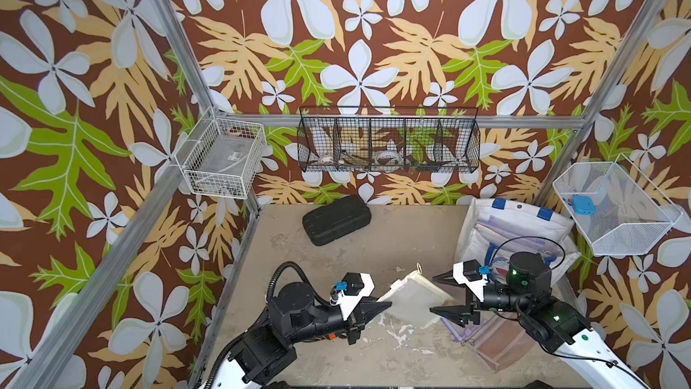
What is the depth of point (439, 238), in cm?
113.2
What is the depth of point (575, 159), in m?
1.04
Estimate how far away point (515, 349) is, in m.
0.85
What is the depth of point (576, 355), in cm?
47.6
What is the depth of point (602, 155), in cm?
90.1
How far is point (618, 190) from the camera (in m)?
0.84
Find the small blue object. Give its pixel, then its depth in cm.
(582, 204), 87.3 cm
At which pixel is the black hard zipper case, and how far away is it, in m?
(352, 212), 1.143 m
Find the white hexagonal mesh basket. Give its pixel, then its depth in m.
(630, 217), 0.787 m
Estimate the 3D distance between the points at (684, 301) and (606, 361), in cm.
36.9
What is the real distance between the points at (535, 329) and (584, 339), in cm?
7.2
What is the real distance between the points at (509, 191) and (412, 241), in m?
0.46
